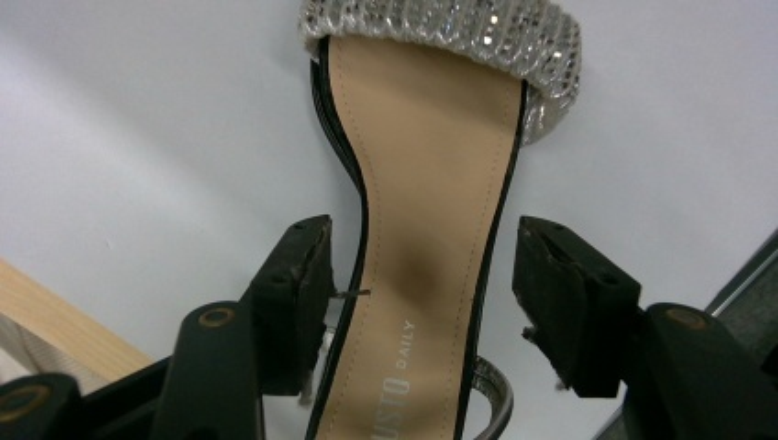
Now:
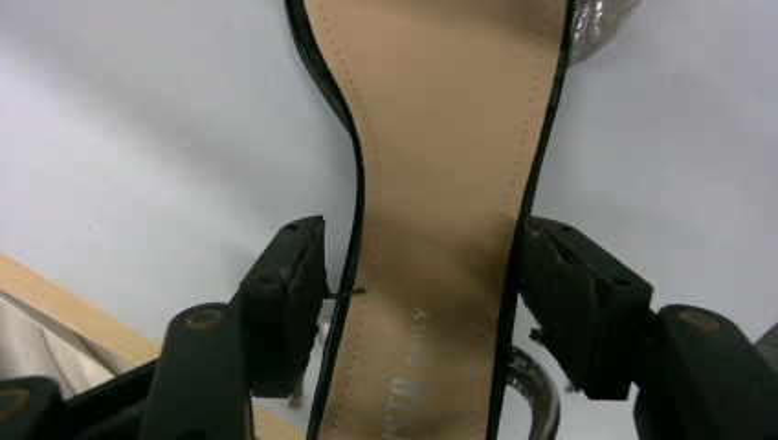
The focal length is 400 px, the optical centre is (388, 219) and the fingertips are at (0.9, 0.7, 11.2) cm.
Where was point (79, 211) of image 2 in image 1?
[98, 231]
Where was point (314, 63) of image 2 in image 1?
[332, 126]
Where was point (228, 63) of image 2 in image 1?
[257, 117]
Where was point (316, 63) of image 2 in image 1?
[334, 126]
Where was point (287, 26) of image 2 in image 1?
[310, 95]
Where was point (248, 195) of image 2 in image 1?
[258, 224]
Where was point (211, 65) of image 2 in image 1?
[242, 117]
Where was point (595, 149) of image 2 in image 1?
[539, 208]
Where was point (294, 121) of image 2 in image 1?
[306, 169]
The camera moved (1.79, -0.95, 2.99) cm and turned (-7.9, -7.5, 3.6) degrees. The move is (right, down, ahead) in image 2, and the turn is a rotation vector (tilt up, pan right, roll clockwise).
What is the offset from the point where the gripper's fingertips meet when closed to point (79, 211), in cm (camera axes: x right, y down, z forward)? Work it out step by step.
Match in image 1: (98, 231)
Lens distortion: small
Corrected for the turn = (98, 231) rotated by (7.9, 7.5, -3.6) degrees = (170, 192)
Disparity in x = 170 - 79 = 91 px
Pixels from centre = 170 - 388 = -218 px
Depth = (focal length · move right - pixels from centre · move ahead) / disparity = (400 · 1.79 - (-218) · 2.99) / 91 = (716 - (-651.82)) / 91 = 1367.82 / 91 = 15.0 cm
Right of the camera = (x - centre x) · depth / focal length = (79 - 388) · 15.0 / 400 = -11.6 cm
Down from the camera = (y - centre y) · depth / focal length = (211 - 219) · 15.0 / 400 = -0.3 cm
From the fingertips = (right, down, depth) - fingertips = (-11.6, -0.3, 15.0) - (0.9, 0.7, 11.2) = (-12.5, -1.0, 3.8) cm
Would the fingertips close on that exact spot? no
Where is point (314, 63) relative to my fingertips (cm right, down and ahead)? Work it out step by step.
Match in image 1: (332, 126)
Lens distortion: small
Corrected for the turn = (332, 126) rotated by (7.9, 7.5, -3.6) degrees = (376, 69)
Disparity in x = 376 - 314 = 62 px
Pixels from centre = 376 - 388 = -12 px
Depth = (focal length · move right - pixels from centre · move ahead) / disparity = (400 · 1.79 - (-12) · 2.99) / 62 = (716 - (-35.88)) / 62 = 751.88 / 62 = 12.1 cm
Right of the camera = (x - centre x) · depth / focal length = (314 - 388) · 12.1 / 400 = -2.2 cm
Down from the camera = (y - centre y) · depth / focal length = (63 - 219) · 12.1 / 400 = -4.7 cm
From the fingertips = (right, down, depth) - fingertips = (-2.2, -4.7, 12.1) - (0.9, 0.7, 11.2) = (-3.1, -5.4, 0.9) cm
Would the fingertips close on that exact spot? no
